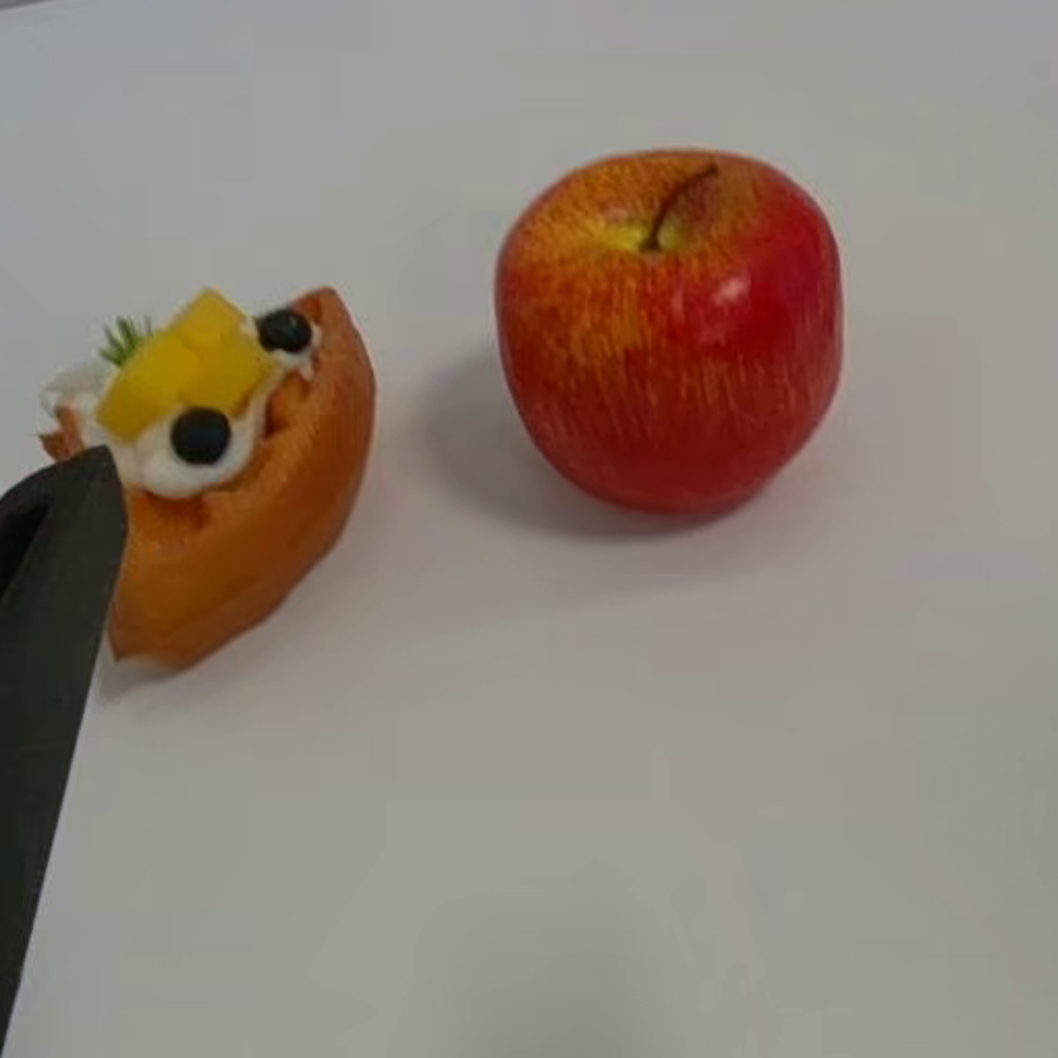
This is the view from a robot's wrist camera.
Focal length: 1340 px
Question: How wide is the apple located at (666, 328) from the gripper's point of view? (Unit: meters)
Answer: around 0.074 m

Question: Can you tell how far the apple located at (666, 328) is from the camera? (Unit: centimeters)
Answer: around 27.2 cm

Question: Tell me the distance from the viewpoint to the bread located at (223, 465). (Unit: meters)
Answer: around 0.290 m

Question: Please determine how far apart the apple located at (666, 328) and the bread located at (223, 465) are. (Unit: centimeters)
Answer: around 10.0 cm

